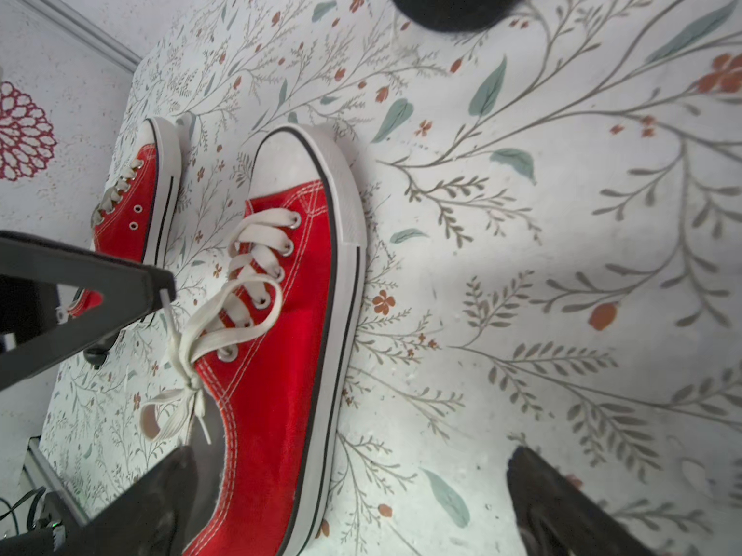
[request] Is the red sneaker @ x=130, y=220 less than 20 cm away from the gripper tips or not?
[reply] No
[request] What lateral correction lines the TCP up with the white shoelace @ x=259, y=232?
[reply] Left by 5.5 cm
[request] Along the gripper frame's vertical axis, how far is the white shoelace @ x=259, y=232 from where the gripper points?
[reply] Up by 3.0 cm
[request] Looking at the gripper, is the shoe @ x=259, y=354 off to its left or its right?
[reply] Left
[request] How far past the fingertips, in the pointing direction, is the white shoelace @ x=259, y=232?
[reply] About 11.5 cm
